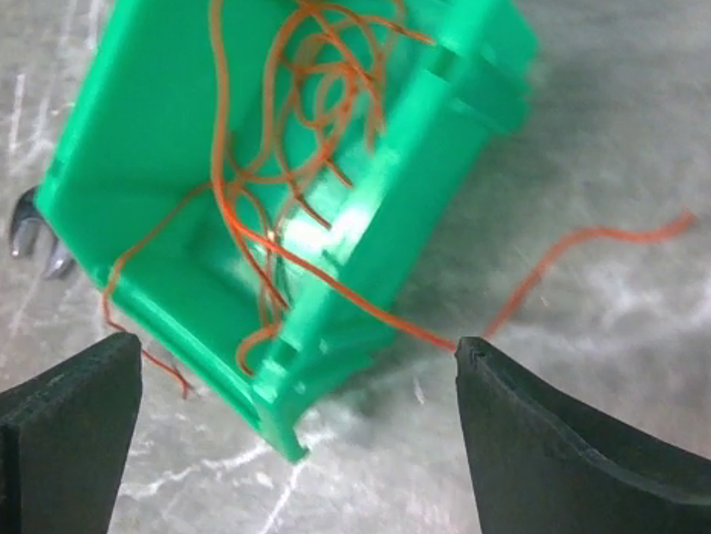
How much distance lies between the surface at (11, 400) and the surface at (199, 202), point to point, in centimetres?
I'd say 19.7 centimetres.
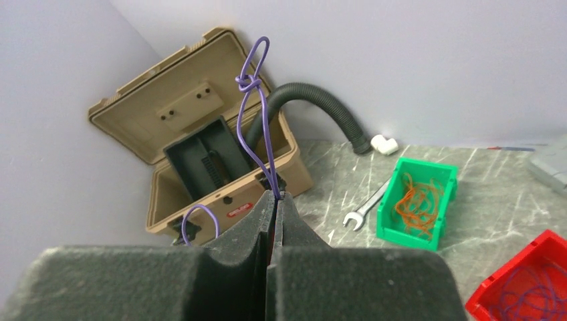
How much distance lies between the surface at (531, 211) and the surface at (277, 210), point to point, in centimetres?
I'd say 64.9 centimetres.
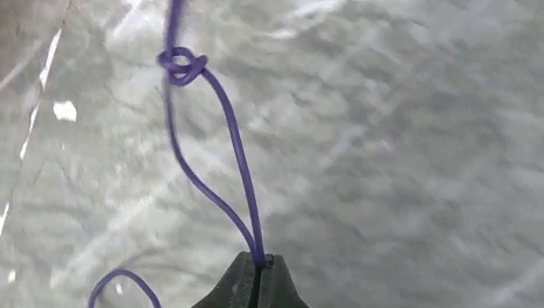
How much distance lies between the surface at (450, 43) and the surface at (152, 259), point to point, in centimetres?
I'd say 11.3 centimetres.
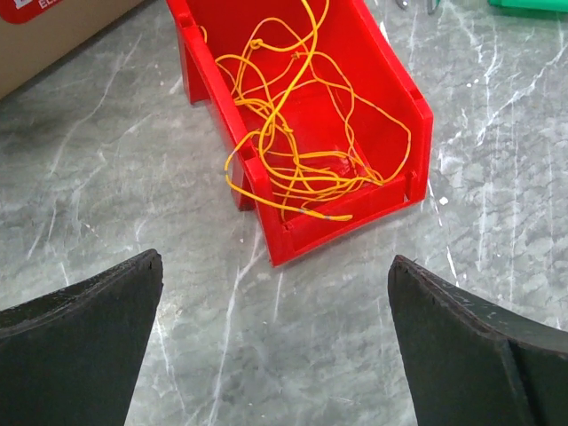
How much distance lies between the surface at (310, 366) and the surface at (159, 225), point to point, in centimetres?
I'd say 13.8 centimetres.
